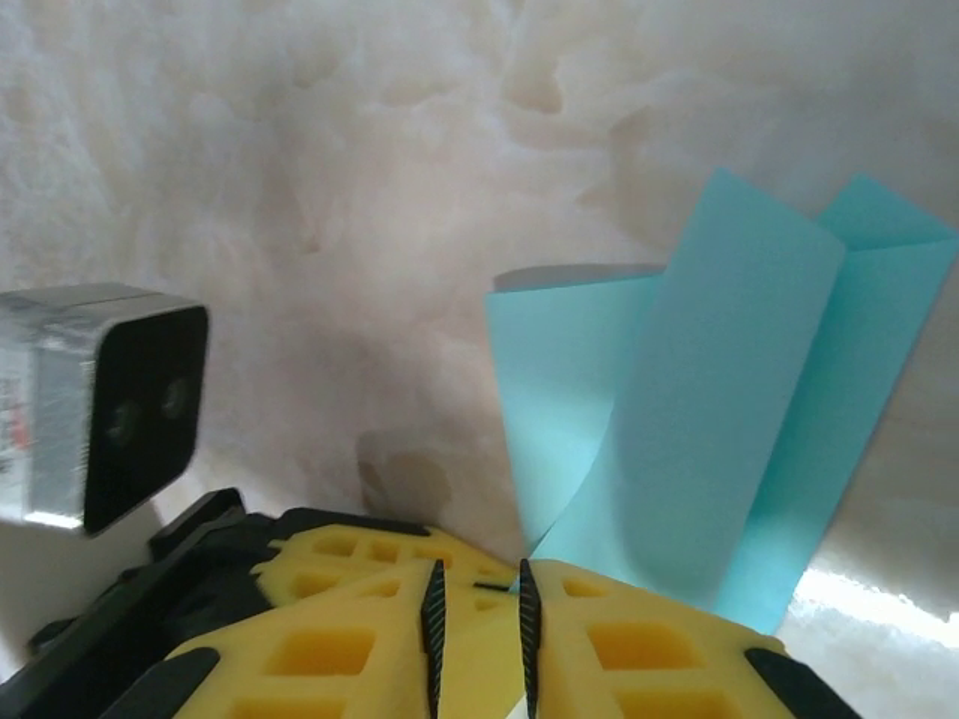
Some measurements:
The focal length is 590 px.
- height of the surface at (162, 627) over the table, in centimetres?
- 6.7 cm.
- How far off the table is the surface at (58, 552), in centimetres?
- 7.6 cm.
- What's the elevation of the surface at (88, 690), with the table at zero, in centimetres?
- 8.4 cm.
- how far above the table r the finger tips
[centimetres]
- 4.0 cm.
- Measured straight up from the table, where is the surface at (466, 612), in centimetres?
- 2.3 cm.
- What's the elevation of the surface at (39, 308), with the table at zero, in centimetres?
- 7.4 cm.
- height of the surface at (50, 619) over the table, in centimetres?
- 8.0 cm.
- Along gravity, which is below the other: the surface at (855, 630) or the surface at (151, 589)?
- The surface at (855, 630).
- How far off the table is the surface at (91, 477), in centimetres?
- 7.3 cm.
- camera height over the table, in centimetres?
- 10.1 cm.
